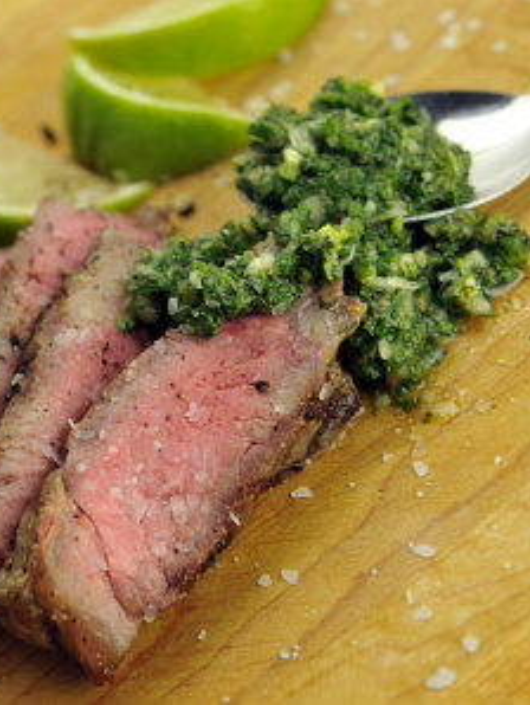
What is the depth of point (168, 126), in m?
0.417
